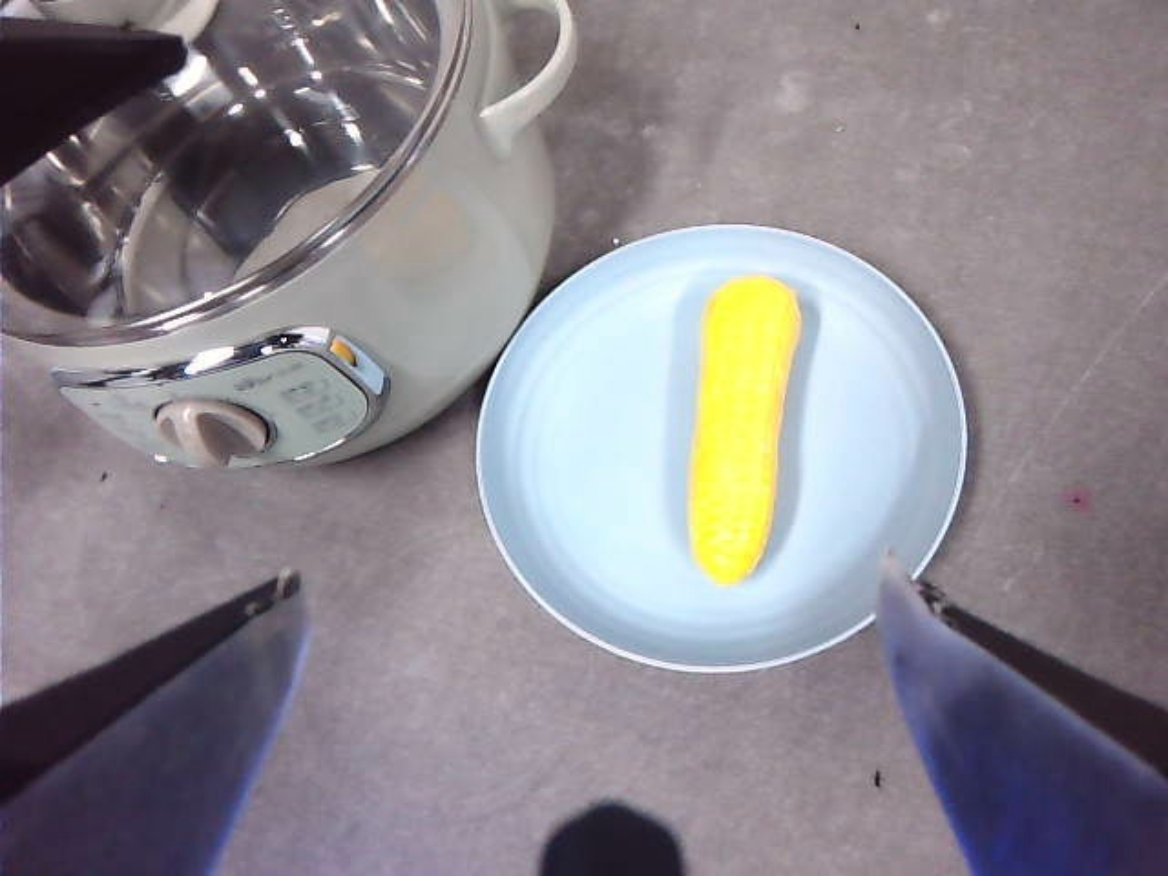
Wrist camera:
- the corn_width: 34 mm.
- the corn overall length: 130 mm.
- far object the corn vs the plate: The plate.
- d(the corn at (743,426), the plate at (584,420)): 83 mm.
